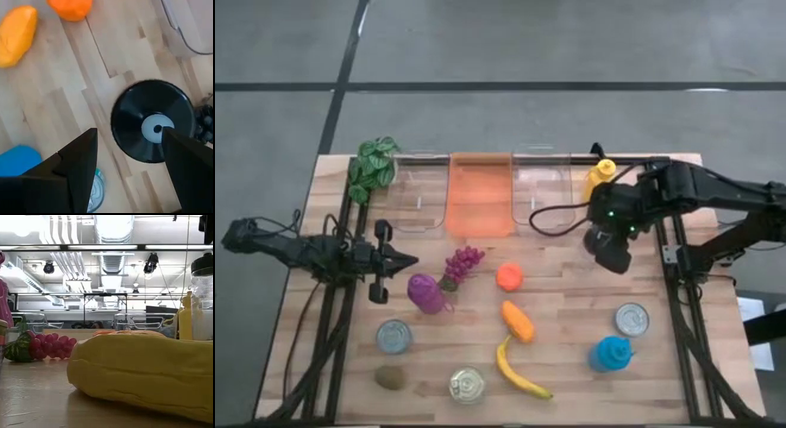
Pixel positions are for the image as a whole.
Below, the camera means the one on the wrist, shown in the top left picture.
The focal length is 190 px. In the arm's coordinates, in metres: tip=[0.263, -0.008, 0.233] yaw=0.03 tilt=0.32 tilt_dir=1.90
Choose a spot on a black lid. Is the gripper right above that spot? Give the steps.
Black lid: pixel (152, 121)
Spot straight below the gripper: (133, 128)
Error right in the image ≈ 0.012 m
Error up in the image ≈ 0.007 m
Image right, in the arm's axes = (cos(yaw), sin(yaw)) = (cos(0.03), sin(0.03)) = (1.000, 0.030)
Image up, in the arm's axes = (-sin(yaw), cos(yaw)) = (-0.030, 1.000)
Move = error right × image right + error up × image up = 0.012 × (1.000, 0.030) + 0.007 × (-0.030, 1.000) = (0.012, 0.007) m
Goal = tip + move = (0.263, -0.008) + (0.012, 0.007) = (0.275, -0.001) m
Distance to move = √(0.012² + 0.007²) = 0.014 m
Lined up (within 0.02 m)? 0.014 < 0.02, so yes
